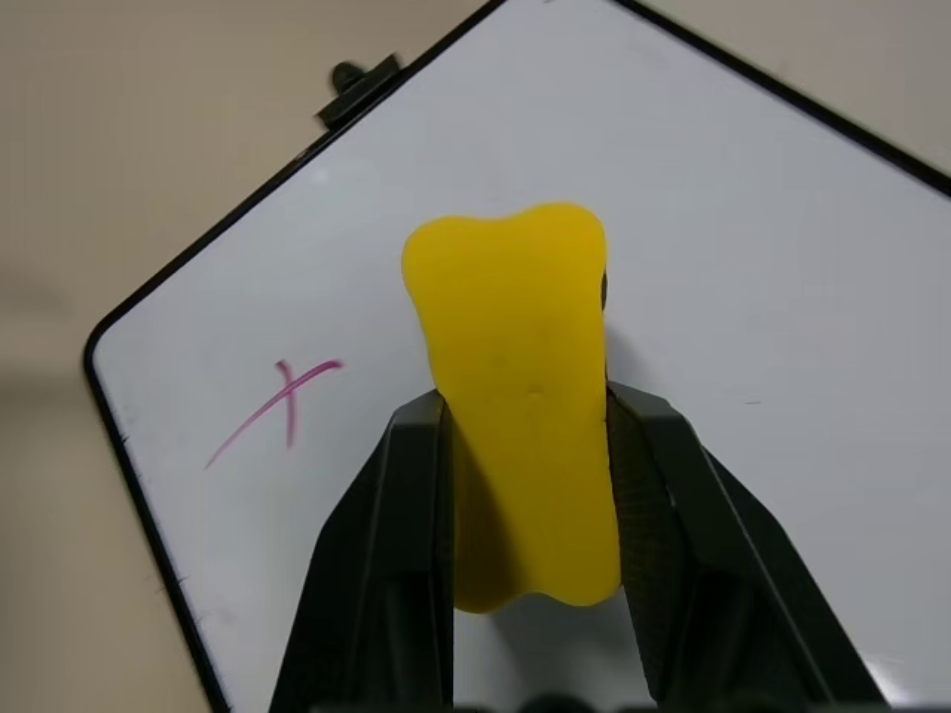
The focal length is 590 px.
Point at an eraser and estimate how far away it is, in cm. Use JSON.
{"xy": [520, 392], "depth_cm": 9.3}
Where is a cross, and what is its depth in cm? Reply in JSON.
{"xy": [290, 392], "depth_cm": 15.6}
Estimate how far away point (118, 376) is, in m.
0.172
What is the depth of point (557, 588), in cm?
9.2
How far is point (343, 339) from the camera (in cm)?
15.7
